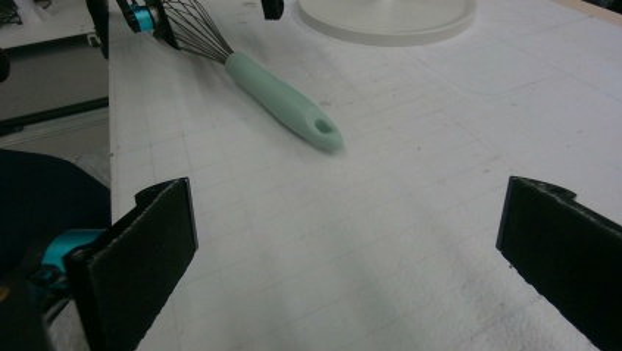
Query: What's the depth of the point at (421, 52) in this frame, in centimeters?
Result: 31.3 centimeters.
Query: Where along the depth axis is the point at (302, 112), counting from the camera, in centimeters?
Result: 21.9 centimeters.
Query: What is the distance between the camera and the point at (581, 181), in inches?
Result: 7.8 inches.
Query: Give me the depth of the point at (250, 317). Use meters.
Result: 0.149 meters.
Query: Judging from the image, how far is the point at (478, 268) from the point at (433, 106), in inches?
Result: 5.4 inches.
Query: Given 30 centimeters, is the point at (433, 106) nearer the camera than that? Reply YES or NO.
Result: YES.
